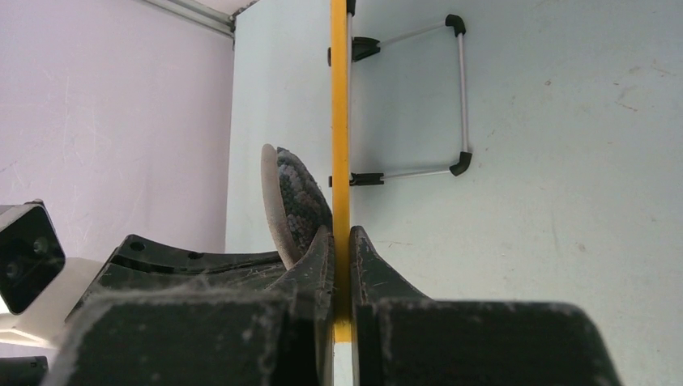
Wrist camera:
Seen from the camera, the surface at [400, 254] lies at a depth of 37 centimetres.
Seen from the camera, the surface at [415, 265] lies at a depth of 36 centimetres.
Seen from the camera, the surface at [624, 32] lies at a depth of 25 centimetres.
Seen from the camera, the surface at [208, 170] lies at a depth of 70 centimetres.
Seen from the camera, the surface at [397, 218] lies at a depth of 38 centimetres.
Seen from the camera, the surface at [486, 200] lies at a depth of 31 centimetres.
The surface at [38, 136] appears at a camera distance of 51 centimetres.
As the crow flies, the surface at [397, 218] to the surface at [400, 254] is 4 centimetres.
